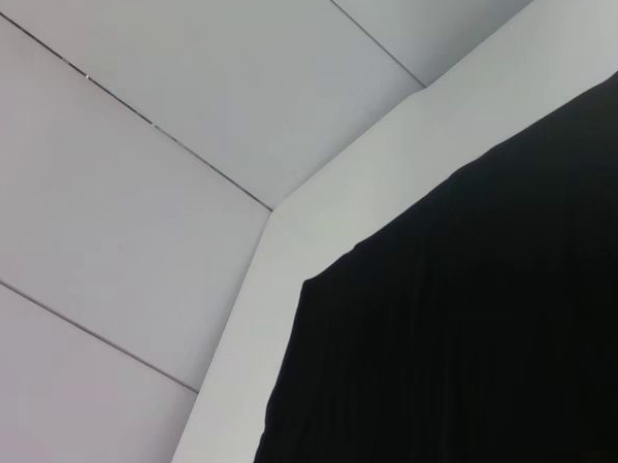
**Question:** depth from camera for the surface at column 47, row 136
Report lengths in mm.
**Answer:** 1046 millimeters

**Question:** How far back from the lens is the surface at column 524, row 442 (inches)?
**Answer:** 16.3 inches

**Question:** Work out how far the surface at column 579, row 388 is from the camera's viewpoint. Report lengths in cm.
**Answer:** 40.3 centimeters

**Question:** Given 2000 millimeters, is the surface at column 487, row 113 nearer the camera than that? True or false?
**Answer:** true

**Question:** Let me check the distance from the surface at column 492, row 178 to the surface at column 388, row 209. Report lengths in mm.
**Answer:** 202 millimeters

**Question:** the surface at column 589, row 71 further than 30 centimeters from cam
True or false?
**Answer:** true

